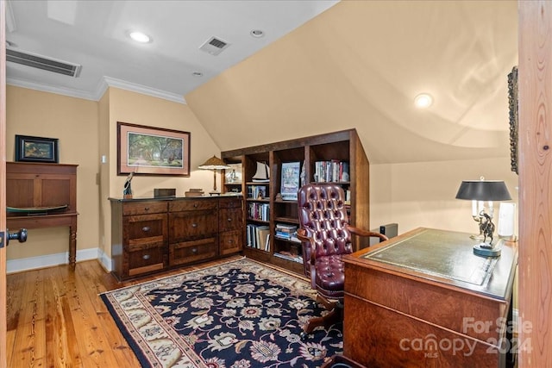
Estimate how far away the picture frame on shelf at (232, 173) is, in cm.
441.0
